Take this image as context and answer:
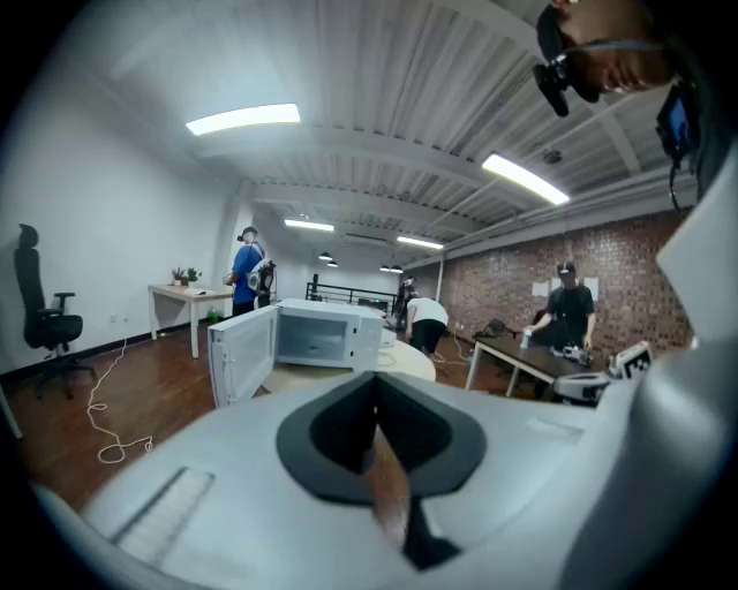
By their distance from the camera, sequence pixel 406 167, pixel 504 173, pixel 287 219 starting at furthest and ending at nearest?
pixel 287 219, pixel 406 167, pixel 504 173

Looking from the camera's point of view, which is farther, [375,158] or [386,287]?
[386,287]

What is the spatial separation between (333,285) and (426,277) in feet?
8.60

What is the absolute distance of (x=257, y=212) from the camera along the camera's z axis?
3.23 metres

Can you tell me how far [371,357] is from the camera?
0.70m

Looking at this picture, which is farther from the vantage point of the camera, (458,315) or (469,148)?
(458,315)

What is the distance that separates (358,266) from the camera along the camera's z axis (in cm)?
482.2

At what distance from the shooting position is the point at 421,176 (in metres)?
2.26

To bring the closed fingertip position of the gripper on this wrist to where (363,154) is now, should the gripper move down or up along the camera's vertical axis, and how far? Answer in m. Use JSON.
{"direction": "up", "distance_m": 1.645}

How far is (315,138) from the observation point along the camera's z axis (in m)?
1.51

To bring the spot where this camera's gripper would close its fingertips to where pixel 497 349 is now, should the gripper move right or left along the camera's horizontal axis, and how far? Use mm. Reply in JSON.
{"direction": "right", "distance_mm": 1042}

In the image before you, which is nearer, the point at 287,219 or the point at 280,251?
the point at 287,219

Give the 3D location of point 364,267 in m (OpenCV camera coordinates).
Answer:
(-0.169, -0.736, 4.848)

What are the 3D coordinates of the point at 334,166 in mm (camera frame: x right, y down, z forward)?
(-550, -1955, 2276)

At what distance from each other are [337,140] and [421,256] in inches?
150.69

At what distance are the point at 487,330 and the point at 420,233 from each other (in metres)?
2.99

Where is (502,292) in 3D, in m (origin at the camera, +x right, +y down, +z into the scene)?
(2.535, -0.035, 2.888)

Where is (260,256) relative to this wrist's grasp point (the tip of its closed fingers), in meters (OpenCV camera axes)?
(-1.233, -0.469, 1.595)

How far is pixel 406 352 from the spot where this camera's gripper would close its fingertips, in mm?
960

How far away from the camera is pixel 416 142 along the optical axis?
1.60m

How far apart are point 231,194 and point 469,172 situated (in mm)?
3803

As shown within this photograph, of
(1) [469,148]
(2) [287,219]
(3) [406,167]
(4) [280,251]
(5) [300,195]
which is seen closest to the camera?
(1) [469,148]

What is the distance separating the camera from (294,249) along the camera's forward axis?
4.59 meters

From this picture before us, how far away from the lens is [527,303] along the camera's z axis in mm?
2319

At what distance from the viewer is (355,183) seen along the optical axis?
2715 mm

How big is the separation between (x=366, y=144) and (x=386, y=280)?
3661 millimetres

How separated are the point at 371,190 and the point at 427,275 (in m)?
2.80
